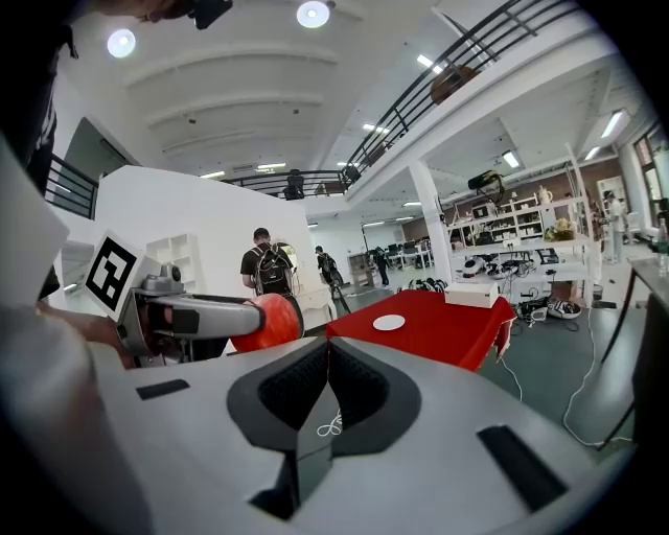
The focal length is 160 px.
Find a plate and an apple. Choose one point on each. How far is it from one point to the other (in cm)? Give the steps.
Plate: at (389, 324), depth ≈ 72.3 cm
Apple: at (271, 322), depth ≈ 15.5 cm
Difference across the image ≈ 42.1 cm
Depth difference = 72.3 − 15.5 = 56.8 cm
Distance = √(difference across the image² + depth difference²) = √(42.1² + 56.8²) = 70.7 cm
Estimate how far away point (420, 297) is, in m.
0.941
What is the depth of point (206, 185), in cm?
173.5
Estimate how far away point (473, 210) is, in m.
1.807
